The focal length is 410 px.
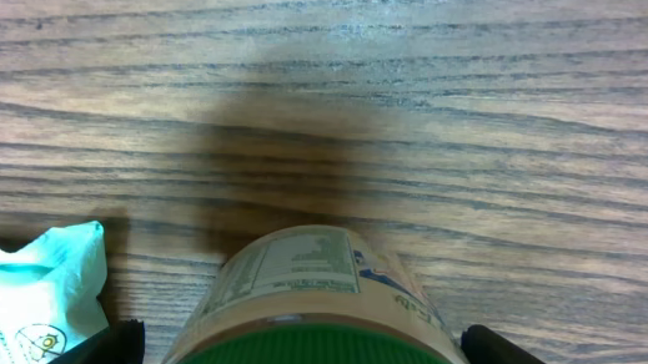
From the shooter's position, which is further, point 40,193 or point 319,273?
point 40,193

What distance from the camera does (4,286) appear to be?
0.296ft

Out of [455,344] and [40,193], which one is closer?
[455,344]

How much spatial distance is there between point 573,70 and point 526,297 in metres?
0.066

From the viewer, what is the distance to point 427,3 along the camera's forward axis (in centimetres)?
11.1

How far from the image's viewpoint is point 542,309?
0.124 m

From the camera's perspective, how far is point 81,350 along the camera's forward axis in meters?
0.072

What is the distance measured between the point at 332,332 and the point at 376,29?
81 millimetres

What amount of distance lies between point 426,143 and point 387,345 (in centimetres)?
6.6

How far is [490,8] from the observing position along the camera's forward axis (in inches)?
4.37

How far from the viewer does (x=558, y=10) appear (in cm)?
11.2

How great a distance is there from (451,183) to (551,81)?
0.038 m

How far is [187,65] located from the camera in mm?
111

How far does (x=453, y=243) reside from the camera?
4.74 inches

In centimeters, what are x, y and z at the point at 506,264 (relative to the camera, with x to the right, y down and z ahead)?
(5.4, 2.5, 12.2)

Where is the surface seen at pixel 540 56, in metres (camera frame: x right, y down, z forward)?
(0.058, -0.034, 0.113)

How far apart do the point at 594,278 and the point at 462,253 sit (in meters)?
0.041

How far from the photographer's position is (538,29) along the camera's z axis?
112 millimetres

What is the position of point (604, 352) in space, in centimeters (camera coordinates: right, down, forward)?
(8.6, 5.3, 12.6)

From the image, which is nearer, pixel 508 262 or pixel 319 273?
pixel 319 273
